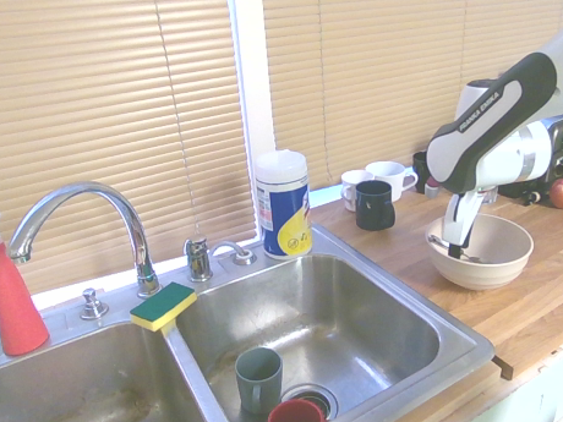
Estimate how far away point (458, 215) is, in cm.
78.0
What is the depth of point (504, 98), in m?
0.563
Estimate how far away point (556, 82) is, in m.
0.513
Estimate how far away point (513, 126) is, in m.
0.568
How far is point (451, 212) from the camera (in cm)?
78.5
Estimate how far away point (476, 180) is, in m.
0.670
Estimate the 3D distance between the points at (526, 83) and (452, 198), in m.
0.293
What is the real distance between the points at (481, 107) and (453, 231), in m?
0.261
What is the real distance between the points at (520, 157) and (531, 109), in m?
0.146
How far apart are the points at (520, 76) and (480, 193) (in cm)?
31.9
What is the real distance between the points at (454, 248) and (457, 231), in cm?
8.3
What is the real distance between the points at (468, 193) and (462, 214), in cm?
4.6
